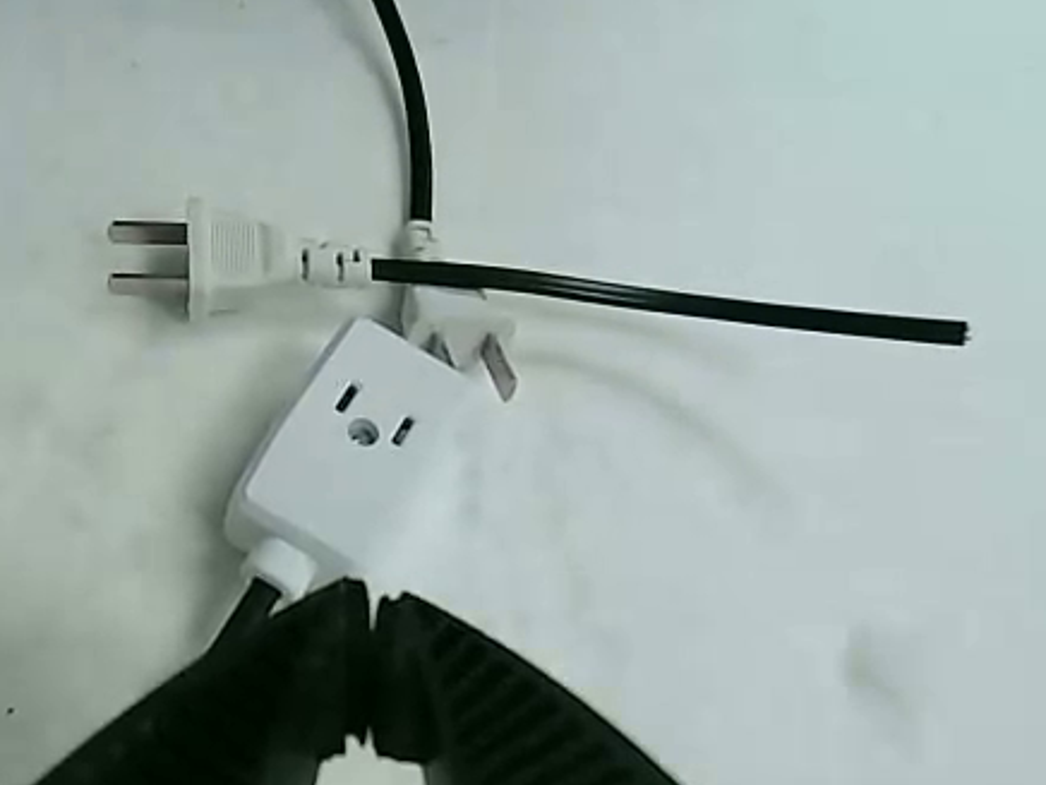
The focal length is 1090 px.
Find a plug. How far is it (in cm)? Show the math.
Pixel: (322, 502)
Edge pixels: (277, 425), (413, 510)
Size in the image = √((413 - 277)² + (510 - 425)²) = 160 px
True size ≈ 3.2 cm
Distance from the camera = focal length × true size / size in the image = 1090 × 3.2 / 160 = 21.8 cm
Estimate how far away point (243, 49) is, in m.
0.287
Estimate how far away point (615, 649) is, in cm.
22.9
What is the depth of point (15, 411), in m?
0.224
